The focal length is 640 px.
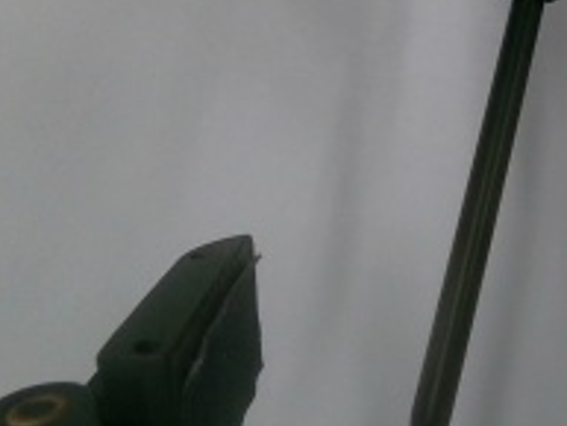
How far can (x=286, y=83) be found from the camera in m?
0.22

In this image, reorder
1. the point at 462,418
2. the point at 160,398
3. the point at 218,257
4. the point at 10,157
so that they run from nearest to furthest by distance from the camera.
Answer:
1. the point at 160,398
2. the point at 218,257
3. the point at 462,418
4. the point at 10,157

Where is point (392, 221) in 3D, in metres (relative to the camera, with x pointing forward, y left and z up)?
(0.193, -0.034, -0.003)

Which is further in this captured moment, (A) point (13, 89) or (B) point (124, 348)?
(A) point (13, 89)

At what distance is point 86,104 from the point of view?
0.22 metres

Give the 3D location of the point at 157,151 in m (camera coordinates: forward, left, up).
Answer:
(0.212, 0.039, 0.019)

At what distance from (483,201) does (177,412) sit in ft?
0.26

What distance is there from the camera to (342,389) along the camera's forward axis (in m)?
0.18

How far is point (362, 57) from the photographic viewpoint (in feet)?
0.71

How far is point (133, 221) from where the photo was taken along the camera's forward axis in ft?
0.67

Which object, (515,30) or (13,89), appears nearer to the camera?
(515,30)

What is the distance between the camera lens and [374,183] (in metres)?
0.20

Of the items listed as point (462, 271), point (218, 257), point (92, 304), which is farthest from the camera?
point (92, 304)

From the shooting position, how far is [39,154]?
0.712ft

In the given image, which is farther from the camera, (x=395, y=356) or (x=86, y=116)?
(x=86, y=116)

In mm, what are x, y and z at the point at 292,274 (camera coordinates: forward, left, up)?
(191, -3, -18)

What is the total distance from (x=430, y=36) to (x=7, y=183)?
145mm

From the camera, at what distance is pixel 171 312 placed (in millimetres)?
80

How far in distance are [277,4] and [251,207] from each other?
77 millimetres

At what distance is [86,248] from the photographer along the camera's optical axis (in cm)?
20.2

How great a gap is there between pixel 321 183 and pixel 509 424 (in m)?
0.09

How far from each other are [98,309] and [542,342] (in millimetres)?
129

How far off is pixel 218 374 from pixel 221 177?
5.05 inches
